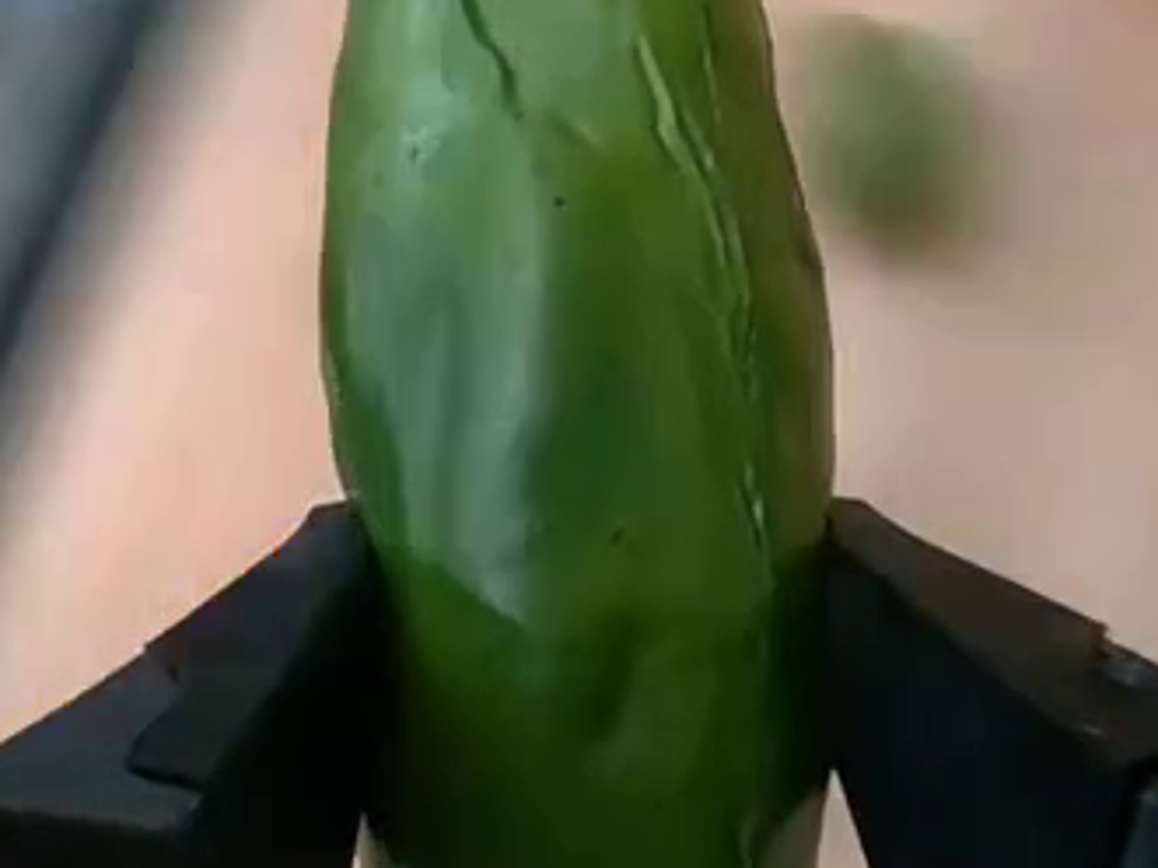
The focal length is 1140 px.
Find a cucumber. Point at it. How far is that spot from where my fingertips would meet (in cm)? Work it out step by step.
Where the fingertips would meet: at (583, 574), depth ≈ 11.0 cm
Cucumber: at (575, 288), depth ≈ 8.3 cm
Ahead = object depth - fingertip depth = 8.3 - 11.0 = -2.7 cm
Right of the fingertips ≈ -0.3 cm
Down from the fingertips ≈ -2.5 cm
Straight-line distance = sqrt(ahead^2 + right^2 + down^2) = sqrt((-2.7)^2 + (-0.3)^2 + (-2.5)^2) = 3.7 cm
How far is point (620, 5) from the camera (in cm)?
9.0
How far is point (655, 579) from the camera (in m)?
0.082
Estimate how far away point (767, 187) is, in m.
0.092
